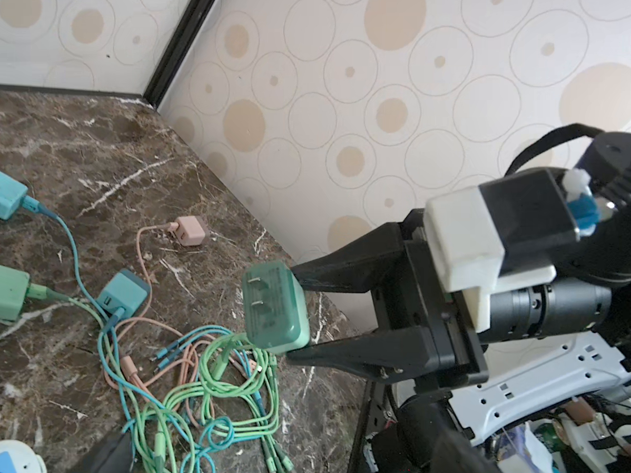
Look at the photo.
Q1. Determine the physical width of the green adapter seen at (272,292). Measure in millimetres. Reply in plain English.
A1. 34 mm

